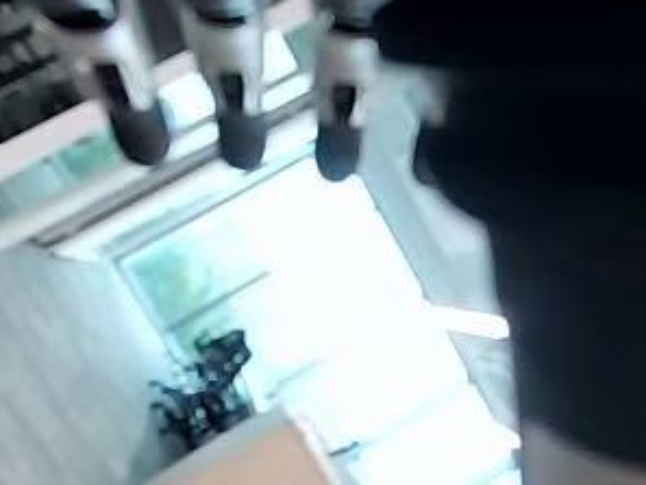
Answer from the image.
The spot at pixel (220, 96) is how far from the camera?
Depth: 15.3 centimetres.
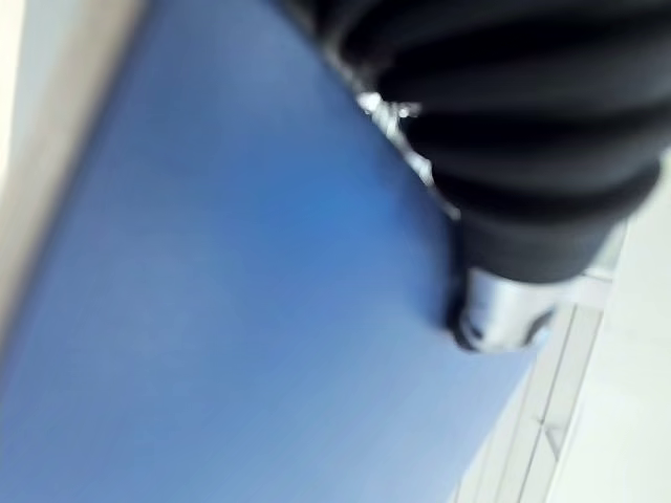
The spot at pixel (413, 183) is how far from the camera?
Depth: 7.0 centimetres.
